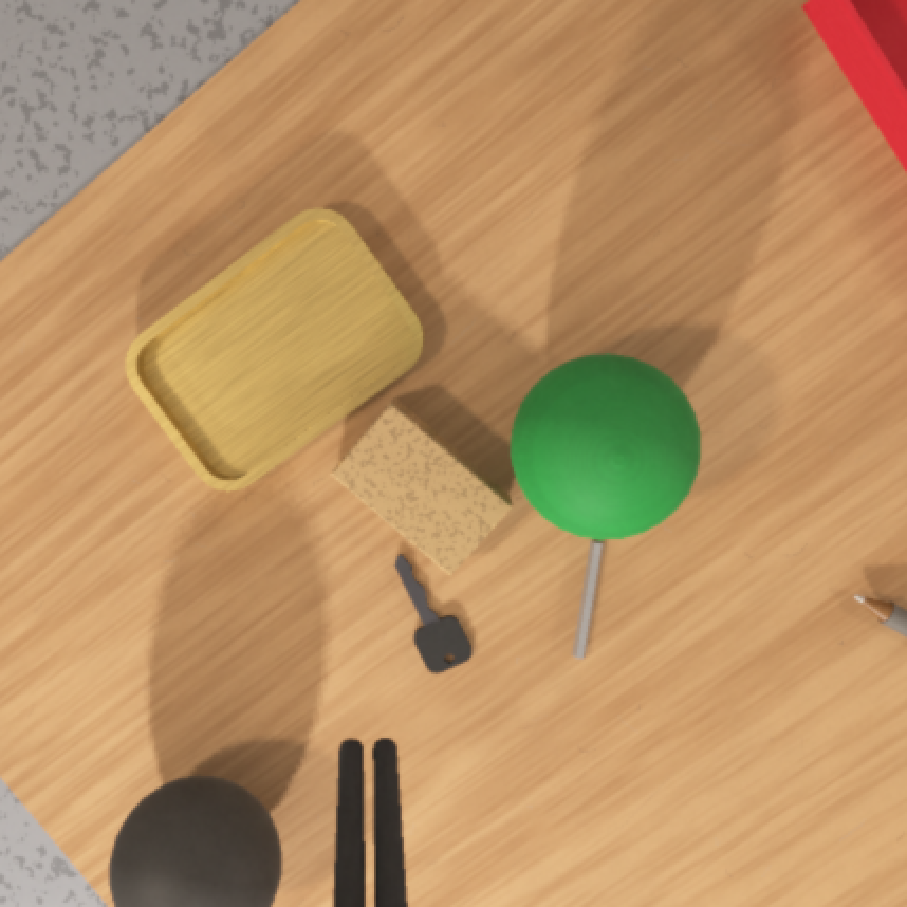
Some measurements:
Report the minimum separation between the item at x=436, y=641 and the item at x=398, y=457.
1.1 cm
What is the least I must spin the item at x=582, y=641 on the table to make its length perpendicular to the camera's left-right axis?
6 degrees
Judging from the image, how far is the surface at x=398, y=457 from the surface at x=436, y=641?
8.2 cm
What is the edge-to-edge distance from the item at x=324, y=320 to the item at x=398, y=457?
0.6 cm
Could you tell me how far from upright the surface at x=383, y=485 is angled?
90 degrees
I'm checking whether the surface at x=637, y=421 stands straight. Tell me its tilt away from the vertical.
65 degrees
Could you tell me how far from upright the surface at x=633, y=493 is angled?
67 degrees
